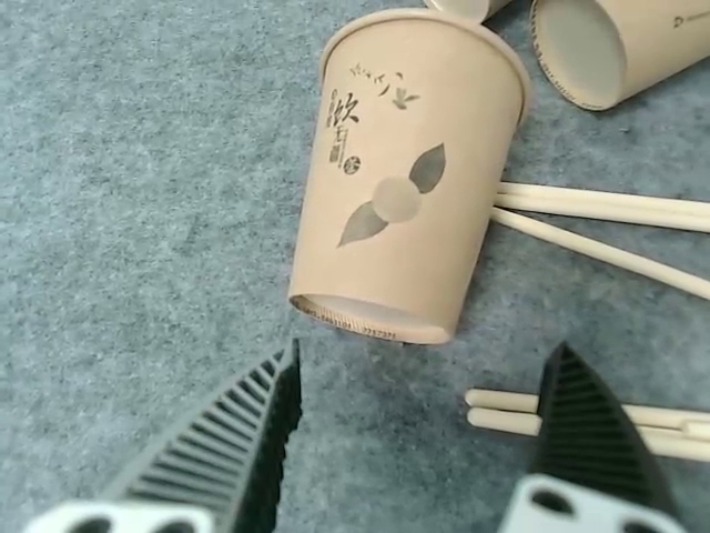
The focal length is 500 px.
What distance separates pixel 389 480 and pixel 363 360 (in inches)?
1.38

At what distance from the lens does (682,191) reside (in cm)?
17.0

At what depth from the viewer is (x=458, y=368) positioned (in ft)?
0.509

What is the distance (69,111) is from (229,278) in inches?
4.21

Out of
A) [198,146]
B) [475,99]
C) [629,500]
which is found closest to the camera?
[629,500]

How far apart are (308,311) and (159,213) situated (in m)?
0.075

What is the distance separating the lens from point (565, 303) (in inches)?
6.23

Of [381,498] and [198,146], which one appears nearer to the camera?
[381,498]

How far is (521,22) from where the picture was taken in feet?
0.674

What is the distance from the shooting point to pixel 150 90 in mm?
213

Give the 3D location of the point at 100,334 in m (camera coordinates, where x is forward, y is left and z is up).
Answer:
(0.173, 0.083, -0.025)

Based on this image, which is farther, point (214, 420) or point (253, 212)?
point (253, 212)

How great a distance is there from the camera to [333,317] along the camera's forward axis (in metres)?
0.158

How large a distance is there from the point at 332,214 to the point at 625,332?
0.096 metres

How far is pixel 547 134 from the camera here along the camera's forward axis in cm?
18.3

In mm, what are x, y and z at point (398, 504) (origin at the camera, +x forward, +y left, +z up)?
(143, -16, -69)

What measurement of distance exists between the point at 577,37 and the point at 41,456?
0.723 feet

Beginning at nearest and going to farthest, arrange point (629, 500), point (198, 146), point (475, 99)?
1. point (629, 500)
2. point (475, 99)
3. point (198, 146)

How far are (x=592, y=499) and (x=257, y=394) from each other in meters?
0.062

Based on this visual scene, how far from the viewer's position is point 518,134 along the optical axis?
0.184 m

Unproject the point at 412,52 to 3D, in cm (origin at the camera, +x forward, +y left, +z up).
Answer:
(13.4, -1.8, 5.5)

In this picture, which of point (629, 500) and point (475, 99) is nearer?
point (629, 500)

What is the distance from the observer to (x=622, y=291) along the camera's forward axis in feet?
0.516
